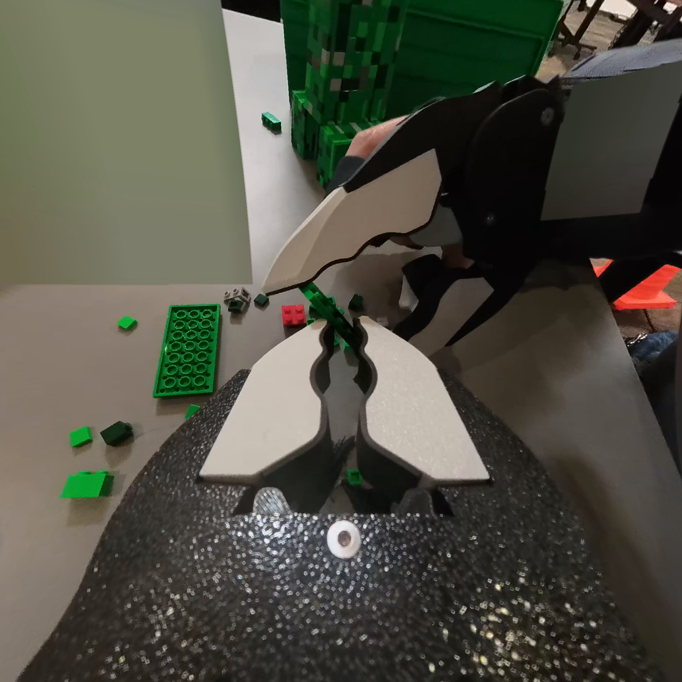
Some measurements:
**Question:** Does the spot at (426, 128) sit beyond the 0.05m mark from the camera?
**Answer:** yes

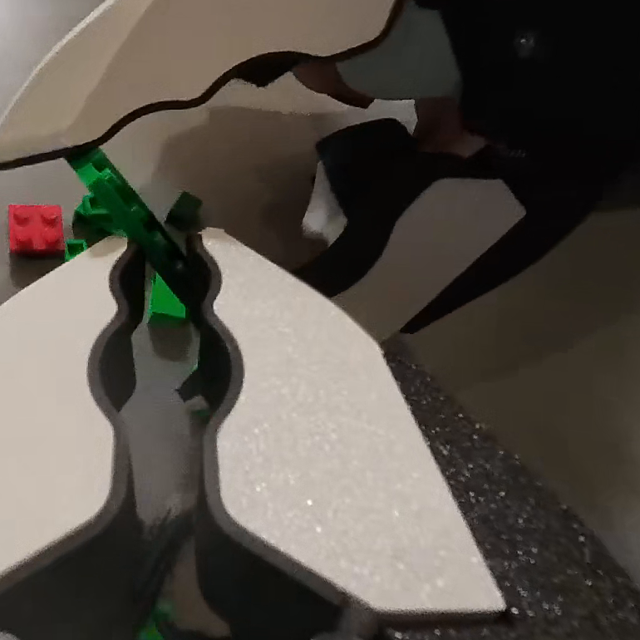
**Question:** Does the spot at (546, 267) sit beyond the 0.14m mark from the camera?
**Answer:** yes

